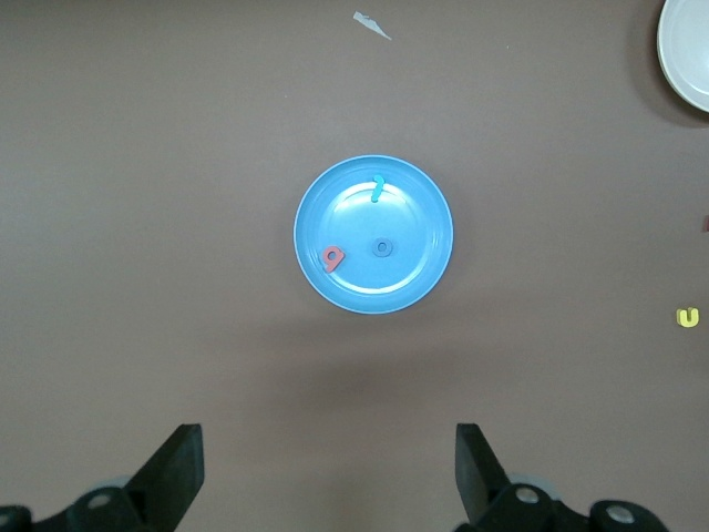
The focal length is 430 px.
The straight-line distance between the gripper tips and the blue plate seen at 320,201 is 0.410m.
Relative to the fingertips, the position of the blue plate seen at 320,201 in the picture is higher.
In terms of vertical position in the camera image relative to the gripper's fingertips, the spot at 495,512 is further down.
